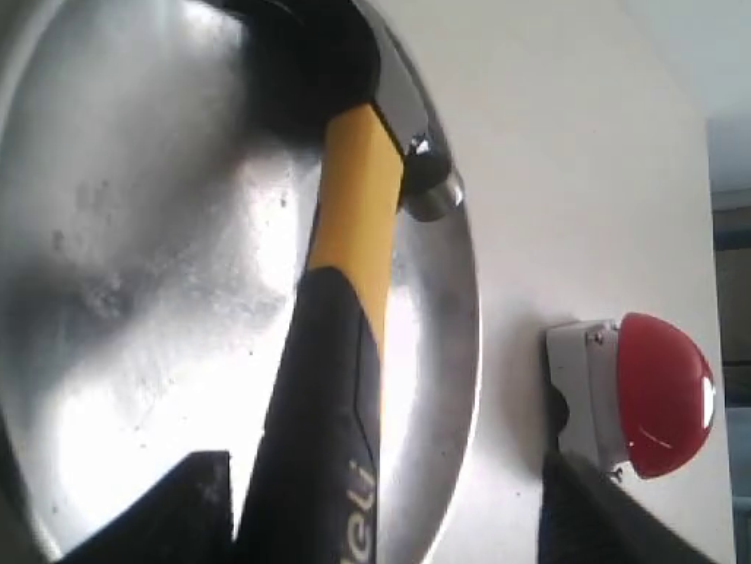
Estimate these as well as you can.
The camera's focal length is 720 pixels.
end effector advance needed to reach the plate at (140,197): 0.065 m.
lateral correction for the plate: Left.
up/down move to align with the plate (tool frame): Up: 0.038 m.
